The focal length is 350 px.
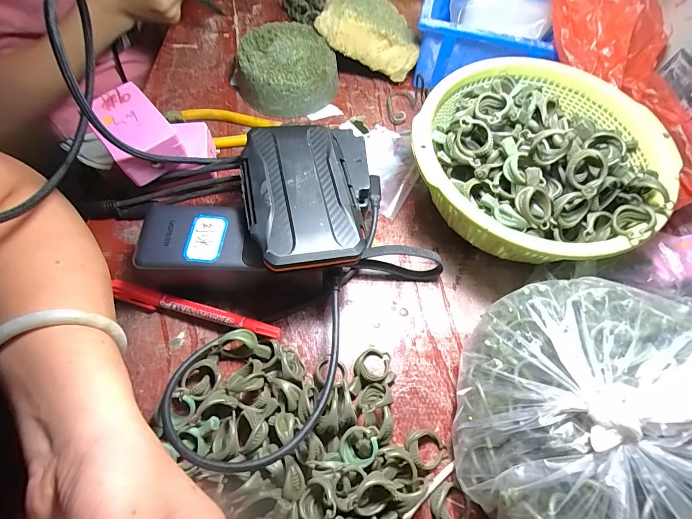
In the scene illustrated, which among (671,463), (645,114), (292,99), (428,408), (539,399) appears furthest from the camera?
(292,99)

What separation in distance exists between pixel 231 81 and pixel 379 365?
1.152 feet

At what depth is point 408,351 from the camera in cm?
27.5

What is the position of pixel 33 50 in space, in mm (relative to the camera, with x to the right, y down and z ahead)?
(-385, -258, 436)

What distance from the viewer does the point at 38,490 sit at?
166mm

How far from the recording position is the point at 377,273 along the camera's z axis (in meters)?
0.30

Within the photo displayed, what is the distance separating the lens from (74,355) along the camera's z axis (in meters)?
0.20

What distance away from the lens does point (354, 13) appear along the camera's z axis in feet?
1.20

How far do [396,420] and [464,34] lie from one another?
14.57 inches

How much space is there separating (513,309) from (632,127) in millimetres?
211

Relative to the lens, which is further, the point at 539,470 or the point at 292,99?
the point at 292,99

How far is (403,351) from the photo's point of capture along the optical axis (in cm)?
27.4

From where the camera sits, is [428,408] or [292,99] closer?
[428,408]

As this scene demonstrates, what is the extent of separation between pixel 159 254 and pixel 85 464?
4.99 inches

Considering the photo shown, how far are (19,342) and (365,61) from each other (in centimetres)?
39.6

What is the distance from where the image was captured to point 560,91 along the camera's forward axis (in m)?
0.33

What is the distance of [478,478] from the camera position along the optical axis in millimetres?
207

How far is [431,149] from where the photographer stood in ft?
0.91

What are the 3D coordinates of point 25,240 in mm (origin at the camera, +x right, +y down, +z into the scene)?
(-208, -12, 230)

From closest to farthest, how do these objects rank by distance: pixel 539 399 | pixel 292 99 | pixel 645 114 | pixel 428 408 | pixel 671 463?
pixel 671 463
pixel 539 399
pixel 428 408
pixel 645 114
pixel 292 99

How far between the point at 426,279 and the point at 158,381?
0.727 ft

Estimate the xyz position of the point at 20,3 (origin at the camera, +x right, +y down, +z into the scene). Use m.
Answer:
(-0.348, -0.275, 0.379)
